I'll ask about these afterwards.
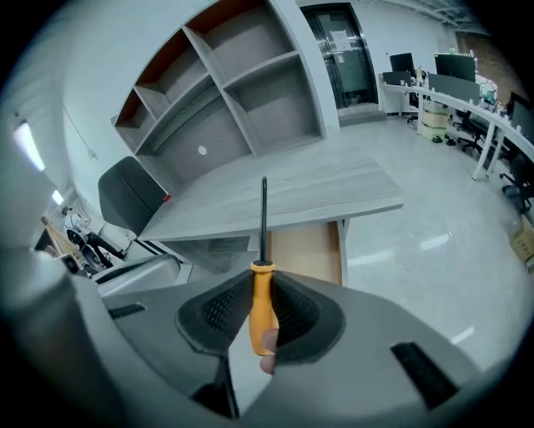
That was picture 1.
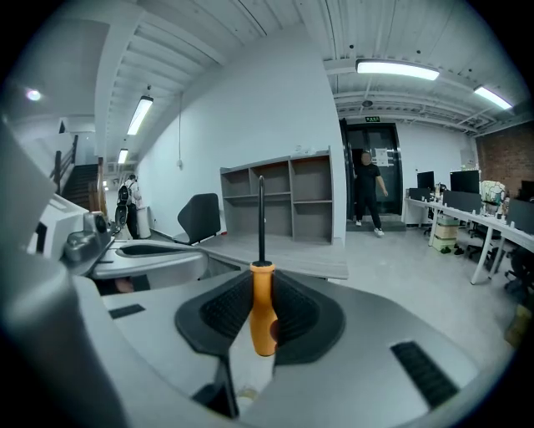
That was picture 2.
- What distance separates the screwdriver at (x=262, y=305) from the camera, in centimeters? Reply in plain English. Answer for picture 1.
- I'd say 10.1 centimetres.
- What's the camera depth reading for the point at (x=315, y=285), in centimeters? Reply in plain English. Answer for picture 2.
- 7.6 centimetres or so.
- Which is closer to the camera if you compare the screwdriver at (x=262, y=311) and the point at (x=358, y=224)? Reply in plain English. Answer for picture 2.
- Closer: the screwdriver at (x=262, y=311)
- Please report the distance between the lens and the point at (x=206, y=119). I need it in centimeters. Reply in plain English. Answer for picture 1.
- Roughly 46.8 centimetres from the viewpoint.
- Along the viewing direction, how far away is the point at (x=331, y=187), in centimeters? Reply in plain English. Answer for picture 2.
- It's roughly 79.4 centimetres from the lens.
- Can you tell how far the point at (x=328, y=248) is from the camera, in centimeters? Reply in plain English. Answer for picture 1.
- 29.1 centimetres.
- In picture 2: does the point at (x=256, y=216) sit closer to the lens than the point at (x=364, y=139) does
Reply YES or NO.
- YES
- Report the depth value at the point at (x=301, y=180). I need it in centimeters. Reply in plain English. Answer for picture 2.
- That's 88.0 centimetres.
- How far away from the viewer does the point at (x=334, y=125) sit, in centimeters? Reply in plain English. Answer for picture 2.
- Close to 70.1 centimetres.
